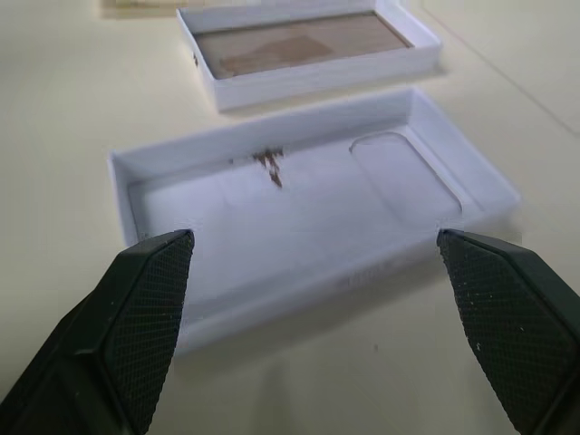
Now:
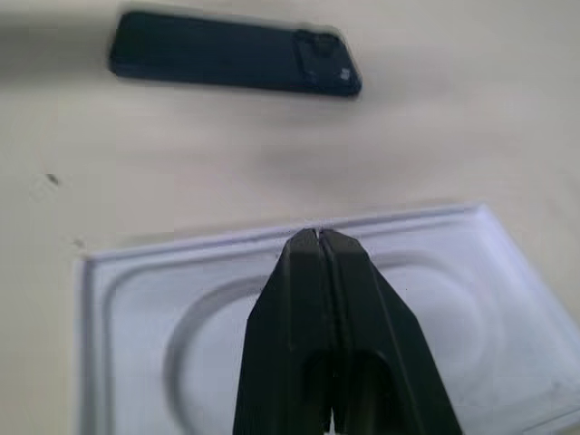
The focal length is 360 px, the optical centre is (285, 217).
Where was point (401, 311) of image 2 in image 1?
on the gripper
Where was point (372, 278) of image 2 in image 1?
on the gripper
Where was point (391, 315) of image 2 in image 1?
on the gripper
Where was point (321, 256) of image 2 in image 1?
on the gripper
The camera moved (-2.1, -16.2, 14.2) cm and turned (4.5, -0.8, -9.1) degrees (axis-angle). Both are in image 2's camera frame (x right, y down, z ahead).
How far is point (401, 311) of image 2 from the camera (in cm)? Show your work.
In image 1: it moves with the camera, so can't triangulate
Estimated depth ~ 6.6 cm
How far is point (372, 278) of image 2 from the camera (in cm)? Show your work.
In image 1: it moves with the camera, so can't triangulate
Estimated depth ~ 7.1 cm
